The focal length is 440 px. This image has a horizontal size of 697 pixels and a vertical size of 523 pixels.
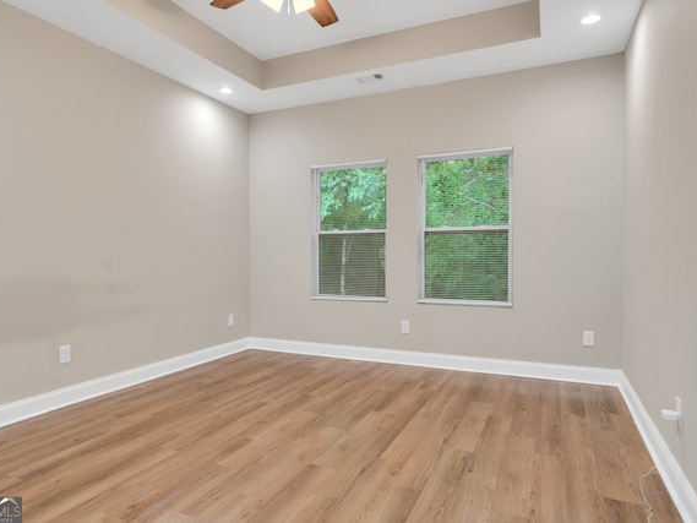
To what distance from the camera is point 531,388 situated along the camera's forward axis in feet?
11.8

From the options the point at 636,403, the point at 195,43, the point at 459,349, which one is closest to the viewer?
the point at 636,403

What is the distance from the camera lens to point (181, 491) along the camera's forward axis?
1.99 m

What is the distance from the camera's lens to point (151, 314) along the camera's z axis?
3.82 meters

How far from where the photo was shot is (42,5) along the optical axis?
2.77 metres

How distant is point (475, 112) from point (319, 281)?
2.34m

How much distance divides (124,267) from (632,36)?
427cm

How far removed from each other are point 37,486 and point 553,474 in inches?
97.6

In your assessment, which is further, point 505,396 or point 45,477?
point 505,396

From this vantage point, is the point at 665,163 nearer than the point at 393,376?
Yes

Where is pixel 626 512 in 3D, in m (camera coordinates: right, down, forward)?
(1.17, 1.06, 1.87)

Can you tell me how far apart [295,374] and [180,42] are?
2929mm

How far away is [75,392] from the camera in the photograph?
3.16m

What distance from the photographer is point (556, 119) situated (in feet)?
12.6

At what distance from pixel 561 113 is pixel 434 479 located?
10.5 ft

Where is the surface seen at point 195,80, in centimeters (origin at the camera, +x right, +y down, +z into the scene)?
(-143, -169, 403)

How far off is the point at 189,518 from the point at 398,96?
12.9 ft

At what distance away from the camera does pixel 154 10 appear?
313 cm

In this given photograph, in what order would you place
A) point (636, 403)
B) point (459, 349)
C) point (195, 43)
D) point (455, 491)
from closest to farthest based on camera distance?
point (455, 491)
point (636, 403)
point (195, 43)
point (459, 349)

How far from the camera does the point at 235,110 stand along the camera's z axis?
4863 millimetres

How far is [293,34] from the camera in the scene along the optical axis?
3.82m

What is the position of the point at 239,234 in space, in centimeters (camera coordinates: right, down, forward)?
(-124, -30, 492)

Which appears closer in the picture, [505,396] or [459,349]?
[505,396]
